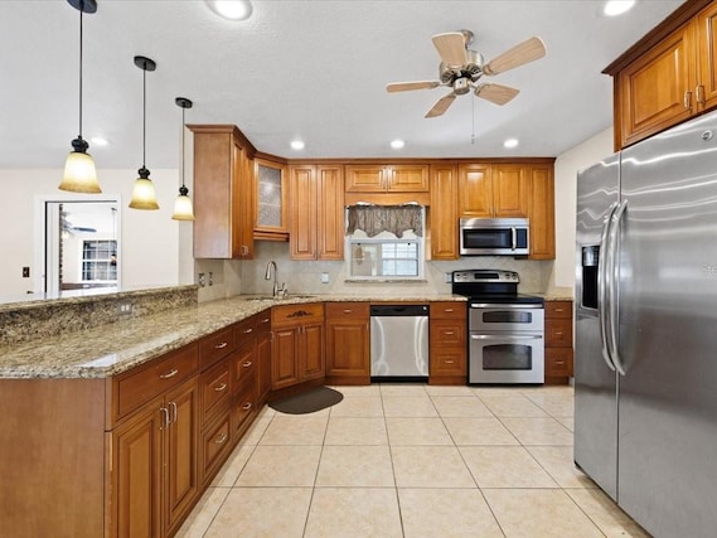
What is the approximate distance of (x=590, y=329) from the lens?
1.89 metres

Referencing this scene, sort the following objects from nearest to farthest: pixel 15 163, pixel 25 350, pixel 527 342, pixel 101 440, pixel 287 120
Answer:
pixel 101 440, pixel 25 350, pixel 287 120, pixel 527 342, pixel 15 163

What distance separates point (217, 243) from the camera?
3.09m

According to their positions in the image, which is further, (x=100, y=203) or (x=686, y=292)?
(x=100, y=203)

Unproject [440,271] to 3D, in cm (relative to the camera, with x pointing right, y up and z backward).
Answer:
(100, -3, -426)

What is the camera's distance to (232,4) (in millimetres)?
1631

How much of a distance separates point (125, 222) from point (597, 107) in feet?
17.1

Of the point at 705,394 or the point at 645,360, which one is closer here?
the point at 705,394

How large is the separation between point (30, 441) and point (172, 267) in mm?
3711

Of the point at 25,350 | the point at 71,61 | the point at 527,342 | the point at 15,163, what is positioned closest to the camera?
the point at 25,350

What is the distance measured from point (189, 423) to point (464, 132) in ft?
10.1

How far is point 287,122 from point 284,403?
8.14 feet

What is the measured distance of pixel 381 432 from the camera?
8.53ft

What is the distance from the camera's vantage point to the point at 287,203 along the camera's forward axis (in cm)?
399

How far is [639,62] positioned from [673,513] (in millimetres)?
2249

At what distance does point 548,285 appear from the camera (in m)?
4.13

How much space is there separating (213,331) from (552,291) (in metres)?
3.70

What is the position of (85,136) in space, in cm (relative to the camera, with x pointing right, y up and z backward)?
(-268, 130, -345)

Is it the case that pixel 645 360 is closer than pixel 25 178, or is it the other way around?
pixel 645 360

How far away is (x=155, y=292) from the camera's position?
8.19 feet

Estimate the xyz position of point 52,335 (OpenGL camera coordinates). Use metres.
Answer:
(-1.47, -0.32, -1.69)

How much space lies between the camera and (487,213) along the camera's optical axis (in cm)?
397

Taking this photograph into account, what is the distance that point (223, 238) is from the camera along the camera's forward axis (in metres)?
3.09
